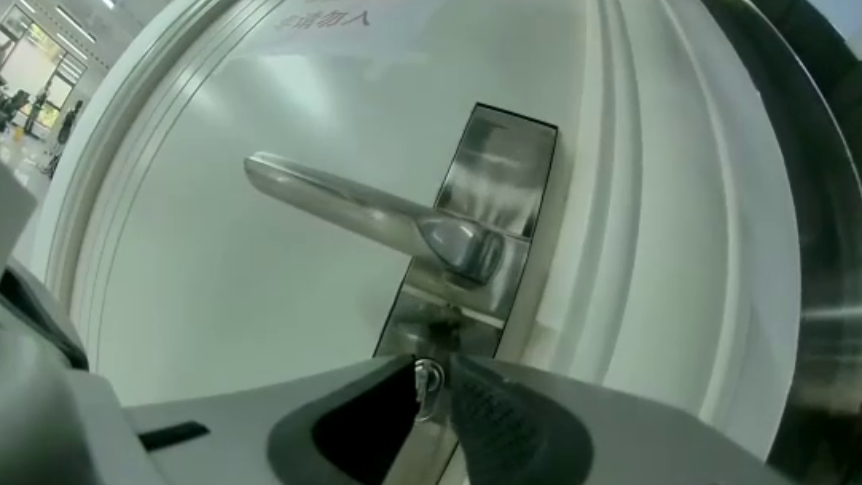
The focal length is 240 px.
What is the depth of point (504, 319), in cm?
13.3
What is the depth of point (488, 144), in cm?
16.8
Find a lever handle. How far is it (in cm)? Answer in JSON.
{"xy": [456, 244], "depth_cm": 9.4}
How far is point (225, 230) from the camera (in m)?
0.175
